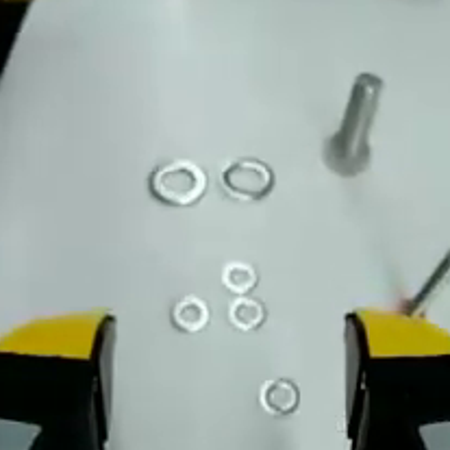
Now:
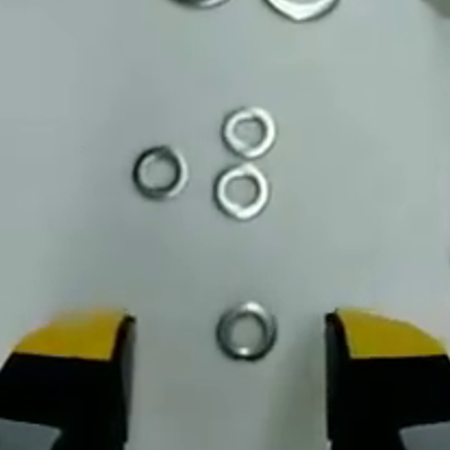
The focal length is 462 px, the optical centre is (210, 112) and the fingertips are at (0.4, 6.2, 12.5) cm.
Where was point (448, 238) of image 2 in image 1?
[391, 304]
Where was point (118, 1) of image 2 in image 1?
[119, 209]
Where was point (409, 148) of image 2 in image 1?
[345, 262]
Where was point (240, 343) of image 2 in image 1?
[271, 407]
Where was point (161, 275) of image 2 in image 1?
[208, 377]
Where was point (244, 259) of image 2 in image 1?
[260, 353]
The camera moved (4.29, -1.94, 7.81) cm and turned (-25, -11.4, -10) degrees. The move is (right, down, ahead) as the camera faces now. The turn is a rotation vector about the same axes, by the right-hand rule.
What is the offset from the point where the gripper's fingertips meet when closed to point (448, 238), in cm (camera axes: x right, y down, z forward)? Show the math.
Match in image 1: (391, 304)
Lens distortion: too large to triangulate
Estimated depth ≈ 14.4 cm
Right of the camera ≈ 8.4 cm
Down from the camera ≈ 4.5 cm
Offset = (right, down, depth) - fingertips = (8.4, 4.5, 14.4) - (0.4, 6.2, 12.5) = (8.0, -1.7, 1.9) cm
Between the fingers? no
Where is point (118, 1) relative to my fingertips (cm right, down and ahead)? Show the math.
Match in image 1: (119, 209)
Lens distortion: small
With the camera's turn undone = (119, 209) rotated by (25, 11.4, 10) degrees = (215, -5)
Parallax in x = 215 - 118 = 97 px
Pixels from centre = 215 - 210 = 5 px
Depth = (focal length × move right - pixels from centre × move ahead) / parallax = (462 × 4.29 - 5 × 7.81) / 97 = (1981.98 - 39.05) / 97 = 1942.93 / 97 = 20.0 cm
Right of the camera ≈ -4.1 cm
Down from the camera ≈ -5.0 cm
Offset = (right, down, depth) - fingertips = (-4.1, -5.0, 20.0) - (0.4, 6.2, 12.5) = (-4.5, -11.2, 7.5) cm
Between the fingers? no
